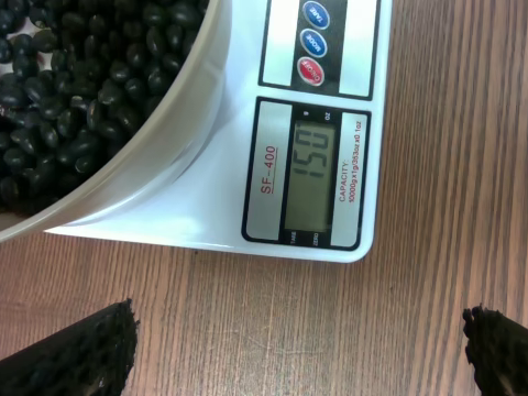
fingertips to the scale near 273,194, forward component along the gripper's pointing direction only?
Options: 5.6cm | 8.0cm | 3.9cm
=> 8.0cm
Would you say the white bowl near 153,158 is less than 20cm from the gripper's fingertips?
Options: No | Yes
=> Yes
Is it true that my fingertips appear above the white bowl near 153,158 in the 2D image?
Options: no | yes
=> no
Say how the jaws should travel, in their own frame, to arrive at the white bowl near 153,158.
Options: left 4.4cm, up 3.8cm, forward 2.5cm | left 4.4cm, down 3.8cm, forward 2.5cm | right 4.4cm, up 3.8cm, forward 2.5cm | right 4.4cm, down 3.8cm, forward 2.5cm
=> left 4.4cm, up 3.8cm, forward 2.5cm
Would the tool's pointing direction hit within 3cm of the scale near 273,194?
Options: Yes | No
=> Yes
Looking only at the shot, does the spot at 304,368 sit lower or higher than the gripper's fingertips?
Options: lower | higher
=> lower
